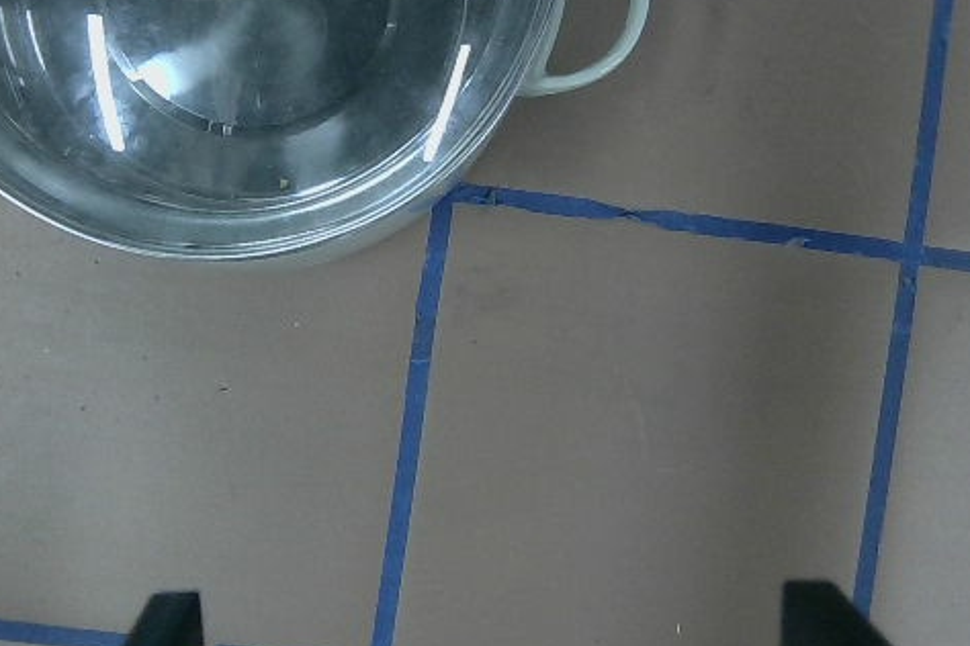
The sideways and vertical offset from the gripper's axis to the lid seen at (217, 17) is 9.9 centimeters to the left and 13.6 centimeters up.
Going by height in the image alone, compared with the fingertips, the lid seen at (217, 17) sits higher.
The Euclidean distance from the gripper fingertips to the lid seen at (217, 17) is 32.1 centimeters.
